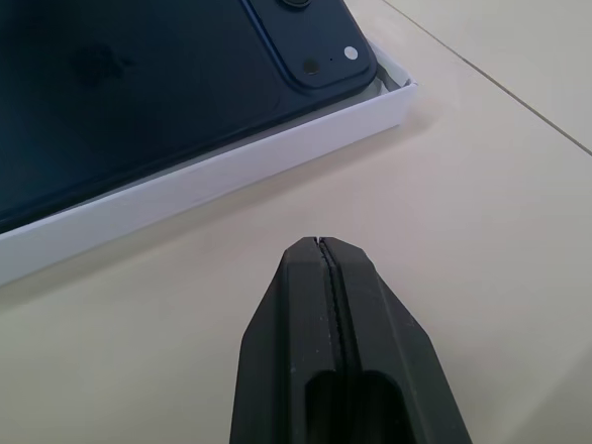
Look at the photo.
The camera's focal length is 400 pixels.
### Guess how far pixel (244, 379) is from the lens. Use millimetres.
60 millimetres

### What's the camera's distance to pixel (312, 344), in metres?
0.060 metres

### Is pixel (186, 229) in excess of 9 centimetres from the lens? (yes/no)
yes

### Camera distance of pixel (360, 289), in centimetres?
7.0 centimetres

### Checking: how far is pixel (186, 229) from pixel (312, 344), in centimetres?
8.6 centimetres

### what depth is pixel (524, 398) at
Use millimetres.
119 millimetres

